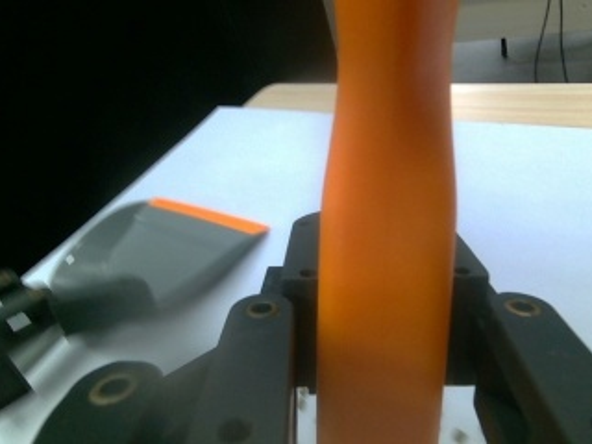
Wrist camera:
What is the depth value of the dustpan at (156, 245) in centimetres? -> I'd say 40.0 centimetres.
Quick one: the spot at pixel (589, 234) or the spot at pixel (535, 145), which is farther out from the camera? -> Looks like the spot at pixel (535, 145).
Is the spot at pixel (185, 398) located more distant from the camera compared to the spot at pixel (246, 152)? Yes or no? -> no
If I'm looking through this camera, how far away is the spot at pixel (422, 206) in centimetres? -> The camera is 6.6 centimetres from the spot at pixel (422, 206).
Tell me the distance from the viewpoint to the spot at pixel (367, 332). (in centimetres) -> 7.1 centimetres, roughly.
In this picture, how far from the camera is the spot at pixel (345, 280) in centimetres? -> I'd estimate 7.0 centimetres.
